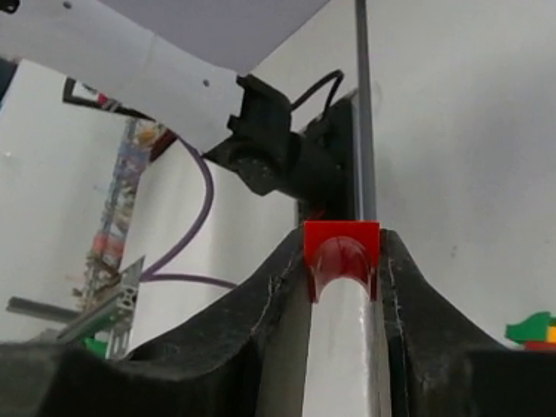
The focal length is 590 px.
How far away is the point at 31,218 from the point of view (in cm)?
246.4

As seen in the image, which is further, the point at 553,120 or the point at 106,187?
the point at 106,187

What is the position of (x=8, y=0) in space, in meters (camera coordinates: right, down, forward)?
(-0.182, -0.142, 0.417)

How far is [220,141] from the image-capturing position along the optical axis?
1.743 feet

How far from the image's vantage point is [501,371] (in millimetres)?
32

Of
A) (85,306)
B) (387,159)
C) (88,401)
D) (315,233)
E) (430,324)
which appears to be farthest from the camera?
(85,306)

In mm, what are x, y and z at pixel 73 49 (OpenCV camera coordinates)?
(-152, -120, 456)

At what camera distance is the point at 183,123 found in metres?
0.52

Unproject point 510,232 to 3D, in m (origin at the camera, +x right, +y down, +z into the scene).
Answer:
(0.173, 0.018, 0.417)

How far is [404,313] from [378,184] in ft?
1.60

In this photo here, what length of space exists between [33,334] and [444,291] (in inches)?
81.27

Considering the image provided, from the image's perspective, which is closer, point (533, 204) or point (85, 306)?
point (533, 204)

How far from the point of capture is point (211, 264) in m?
0.81

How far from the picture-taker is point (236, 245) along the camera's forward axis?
0.77 metres

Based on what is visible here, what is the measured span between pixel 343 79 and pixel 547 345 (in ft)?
1.37

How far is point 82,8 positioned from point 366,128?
0.30m

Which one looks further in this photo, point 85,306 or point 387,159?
point 85,306

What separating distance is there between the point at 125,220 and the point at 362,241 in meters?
2.40

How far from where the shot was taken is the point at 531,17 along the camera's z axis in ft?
1.55

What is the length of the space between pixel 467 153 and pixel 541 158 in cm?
7.6

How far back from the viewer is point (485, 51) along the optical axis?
0.51 metres

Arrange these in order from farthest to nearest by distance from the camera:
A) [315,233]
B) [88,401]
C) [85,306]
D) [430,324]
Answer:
[85,306] > [315,233] > [430,324] > [88,401]

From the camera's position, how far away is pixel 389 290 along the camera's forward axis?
101mm
